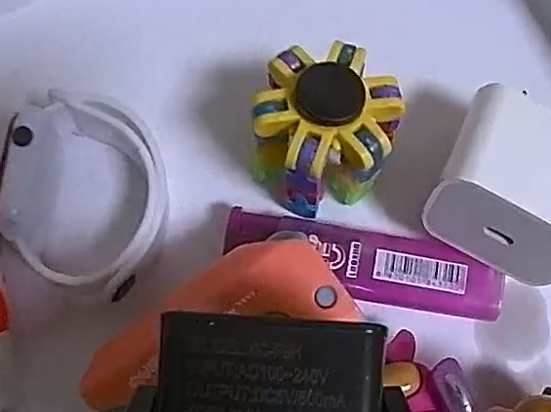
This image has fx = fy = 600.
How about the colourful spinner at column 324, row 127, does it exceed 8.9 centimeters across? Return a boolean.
false

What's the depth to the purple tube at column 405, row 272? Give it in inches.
Estimated at 6.4 inches.

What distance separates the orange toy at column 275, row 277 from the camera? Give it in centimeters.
Maybe 14.1 centimeters.

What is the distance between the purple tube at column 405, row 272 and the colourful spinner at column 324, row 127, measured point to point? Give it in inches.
Around 1.9 inches, point to point.

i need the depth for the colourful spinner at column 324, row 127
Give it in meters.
About 0.143 meters.

